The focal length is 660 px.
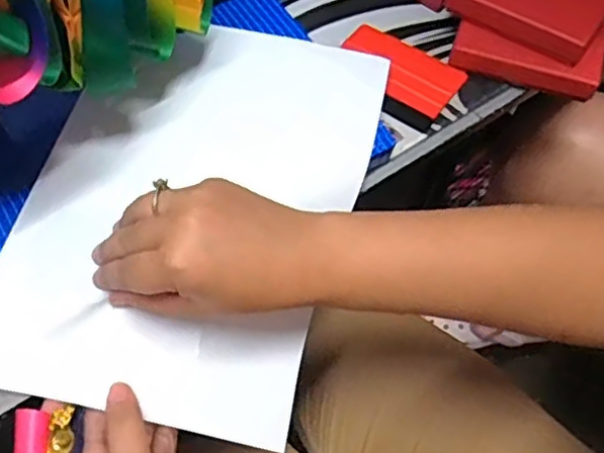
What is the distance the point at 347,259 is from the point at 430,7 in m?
0.30

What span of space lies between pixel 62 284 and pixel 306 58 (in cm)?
24.2

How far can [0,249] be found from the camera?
40.2 centimetres

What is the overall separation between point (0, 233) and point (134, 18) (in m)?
0.16

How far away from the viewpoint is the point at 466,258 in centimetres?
36.5

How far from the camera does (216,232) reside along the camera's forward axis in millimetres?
337

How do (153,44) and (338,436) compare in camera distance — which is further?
(338,436)

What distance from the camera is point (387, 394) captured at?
548 millimetres

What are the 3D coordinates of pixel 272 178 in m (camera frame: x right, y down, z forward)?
(-0.021, -0.034, 0.459)

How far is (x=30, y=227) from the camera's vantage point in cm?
40.5

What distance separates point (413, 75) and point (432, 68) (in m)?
0.02

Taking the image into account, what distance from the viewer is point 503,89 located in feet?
1.73

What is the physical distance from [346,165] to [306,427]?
0.26m

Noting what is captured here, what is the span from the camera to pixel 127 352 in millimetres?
394

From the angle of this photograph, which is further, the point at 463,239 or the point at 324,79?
the point at 324,79

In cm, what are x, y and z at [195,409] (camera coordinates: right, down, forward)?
(-6.6, 11.3, 40.4)

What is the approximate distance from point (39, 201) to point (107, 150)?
5.6 cm

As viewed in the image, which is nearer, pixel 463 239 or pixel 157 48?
pixel 463 239

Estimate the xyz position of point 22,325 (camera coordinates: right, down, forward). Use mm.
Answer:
(-166, 59, 380)

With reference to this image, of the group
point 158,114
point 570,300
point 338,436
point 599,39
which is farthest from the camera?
point 338,436

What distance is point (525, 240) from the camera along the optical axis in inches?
14.44

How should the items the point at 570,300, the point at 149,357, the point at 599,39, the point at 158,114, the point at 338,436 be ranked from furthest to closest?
the point at 338,436 → the point at 599,39 → the point at 158,114 → the point at 149,357 → the point at 570,300

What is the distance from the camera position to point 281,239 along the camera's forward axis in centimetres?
35.9
